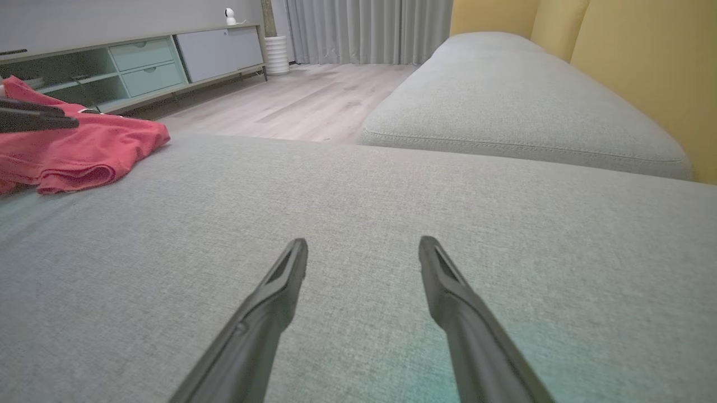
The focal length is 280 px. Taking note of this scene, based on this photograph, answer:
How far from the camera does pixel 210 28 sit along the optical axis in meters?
2.047

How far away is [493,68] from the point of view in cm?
75.0

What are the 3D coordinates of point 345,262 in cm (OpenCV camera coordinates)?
(-0.8, 2.3, 16.4)

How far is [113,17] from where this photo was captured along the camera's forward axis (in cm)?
172.5

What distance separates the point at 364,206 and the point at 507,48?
132.5 centimetres

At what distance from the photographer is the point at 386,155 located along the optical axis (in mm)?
308

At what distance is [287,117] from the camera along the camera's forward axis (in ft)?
5.666

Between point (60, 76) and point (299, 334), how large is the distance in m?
2.273

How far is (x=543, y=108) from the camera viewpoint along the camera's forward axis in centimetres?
46.7

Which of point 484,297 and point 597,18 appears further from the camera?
point 597,18

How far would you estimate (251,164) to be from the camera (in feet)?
0.958

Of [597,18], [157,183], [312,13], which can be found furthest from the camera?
[312,13]

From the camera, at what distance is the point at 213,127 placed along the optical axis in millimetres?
1664

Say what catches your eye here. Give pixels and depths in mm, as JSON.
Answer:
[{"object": "garment", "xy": [84, 145], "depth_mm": 286}, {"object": "low cabinet", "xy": [140, 61], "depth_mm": 1666}]

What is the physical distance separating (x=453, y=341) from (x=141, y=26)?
9.276 feet

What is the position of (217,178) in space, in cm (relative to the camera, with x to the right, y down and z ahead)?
(-13.7, -4.4, 26.5)

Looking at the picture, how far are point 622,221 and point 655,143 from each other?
1.154ft

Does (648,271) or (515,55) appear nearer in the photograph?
(648,271)
